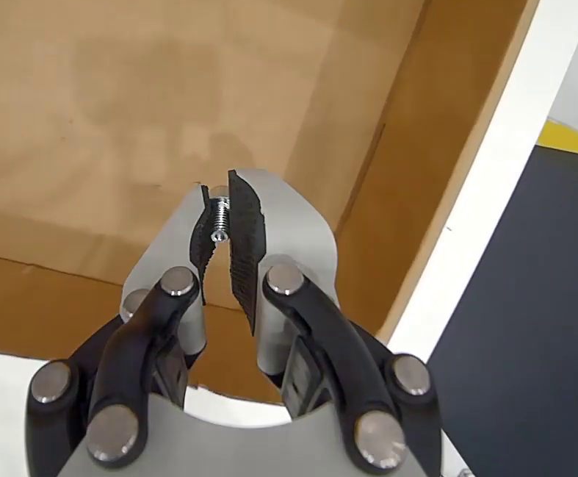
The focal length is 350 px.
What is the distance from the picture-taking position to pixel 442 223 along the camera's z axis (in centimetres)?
14.4

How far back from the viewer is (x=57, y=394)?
0.066 metres

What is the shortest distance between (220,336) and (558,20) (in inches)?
10.18

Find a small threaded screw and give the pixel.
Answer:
(218, 222)

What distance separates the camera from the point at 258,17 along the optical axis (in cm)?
15.6

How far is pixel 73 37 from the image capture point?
142mm

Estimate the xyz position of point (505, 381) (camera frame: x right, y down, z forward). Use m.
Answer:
(0.479, 0.321, 0.854)

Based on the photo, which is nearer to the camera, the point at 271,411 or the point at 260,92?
the point at 260,92

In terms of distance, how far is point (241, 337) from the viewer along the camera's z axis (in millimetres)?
192

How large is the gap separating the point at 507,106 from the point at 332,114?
0.109 meters

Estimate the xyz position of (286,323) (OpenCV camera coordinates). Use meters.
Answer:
(-0.002, 0.020, 0.087)

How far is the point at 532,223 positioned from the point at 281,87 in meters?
0.924

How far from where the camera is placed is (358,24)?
0.167 meters

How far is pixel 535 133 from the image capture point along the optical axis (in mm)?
217

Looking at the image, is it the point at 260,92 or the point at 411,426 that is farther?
the point at 260,92

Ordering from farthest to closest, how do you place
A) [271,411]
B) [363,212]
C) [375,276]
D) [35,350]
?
[271,411] → [363,212] → [375,276] → [35,350]

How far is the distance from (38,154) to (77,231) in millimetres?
44

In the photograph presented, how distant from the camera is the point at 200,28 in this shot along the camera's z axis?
15.3cm
